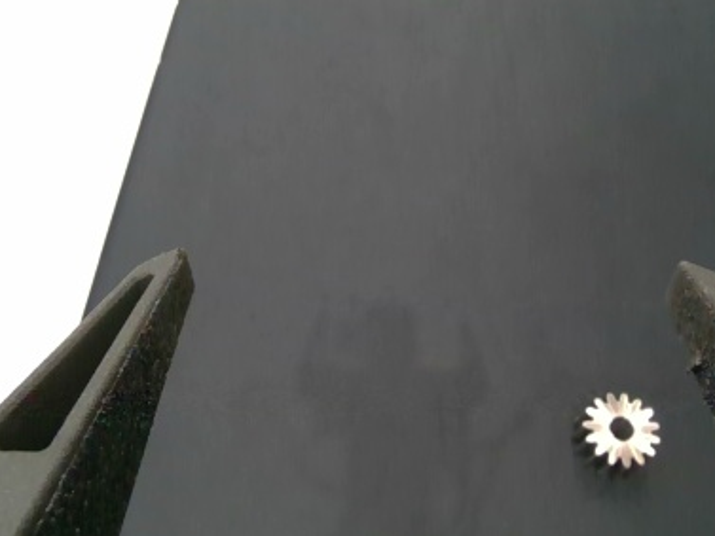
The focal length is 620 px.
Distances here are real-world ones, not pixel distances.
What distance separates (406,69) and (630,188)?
24.0 centimetres

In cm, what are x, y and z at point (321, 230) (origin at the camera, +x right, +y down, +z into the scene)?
(-3.0, -3.1, 51.8)

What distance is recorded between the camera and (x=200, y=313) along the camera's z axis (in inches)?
19.02

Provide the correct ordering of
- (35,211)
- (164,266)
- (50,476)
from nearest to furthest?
(50,476) → (164,266) → (35,211)

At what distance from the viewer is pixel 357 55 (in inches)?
24.33

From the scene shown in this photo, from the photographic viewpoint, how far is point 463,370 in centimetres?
45.1

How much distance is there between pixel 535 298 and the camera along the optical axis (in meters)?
0.479

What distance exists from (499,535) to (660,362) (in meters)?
0.177

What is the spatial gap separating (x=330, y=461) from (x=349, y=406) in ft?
0.135

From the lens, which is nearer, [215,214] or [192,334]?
[192,334]

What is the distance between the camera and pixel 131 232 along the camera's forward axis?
523mm

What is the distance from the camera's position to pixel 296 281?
49.5 cm

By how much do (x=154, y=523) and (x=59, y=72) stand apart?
0.446 metres

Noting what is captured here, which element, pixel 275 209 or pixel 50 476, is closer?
pixel 50 476

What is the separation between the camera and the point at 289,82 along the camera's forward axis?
0.603 metres

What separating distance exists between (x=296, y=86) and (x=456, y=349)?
0.999 ft

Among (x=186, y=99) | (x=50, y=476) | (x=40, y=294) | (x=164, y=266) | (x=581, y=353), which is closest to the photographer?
(x=50, y=476)

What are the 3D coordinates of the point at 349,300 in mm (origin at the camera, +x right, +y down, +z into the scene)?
(-6, 26, 484)

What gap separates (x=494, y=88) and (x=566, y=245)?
0.182 m

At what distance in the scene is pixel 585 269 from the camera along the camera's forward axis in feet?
1.606

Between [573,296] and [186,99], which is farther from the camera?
[186,99]

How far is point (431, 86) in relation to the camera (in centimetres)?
59.5

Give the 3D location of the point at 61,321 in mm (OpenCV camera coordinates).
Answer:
(-228, 41, 480)
